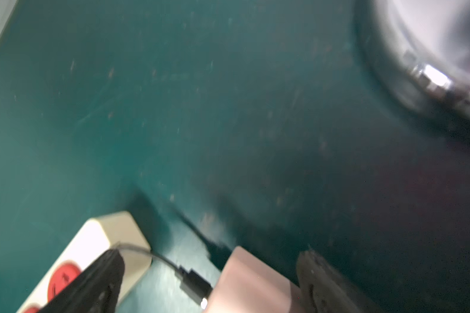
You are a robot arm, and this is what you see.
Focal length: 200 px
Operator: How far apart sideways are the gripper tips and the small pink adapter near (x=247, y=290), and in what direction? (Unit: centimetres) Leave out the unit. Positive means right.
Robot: +1.8
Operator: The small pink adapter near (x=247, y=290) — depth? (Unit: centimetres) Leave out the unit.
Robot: 8.8
